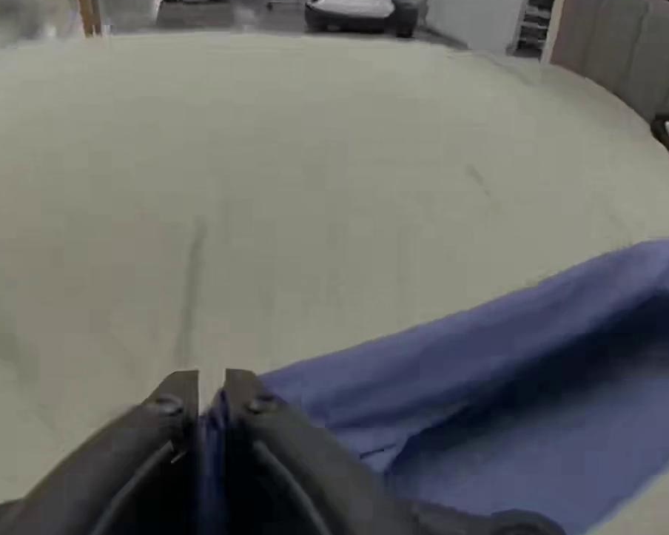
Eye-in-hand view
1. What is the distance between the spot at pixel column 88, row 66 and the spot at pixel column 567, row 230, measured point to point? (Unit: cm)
81.7 centimeters
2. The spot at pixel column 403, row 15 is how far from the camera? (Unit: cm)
228.9 centimeters
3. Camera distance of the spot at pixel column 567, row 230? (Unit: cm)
50.2 centimeters
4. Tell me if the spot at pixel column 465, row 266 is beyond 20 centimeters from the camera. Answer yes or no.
yes
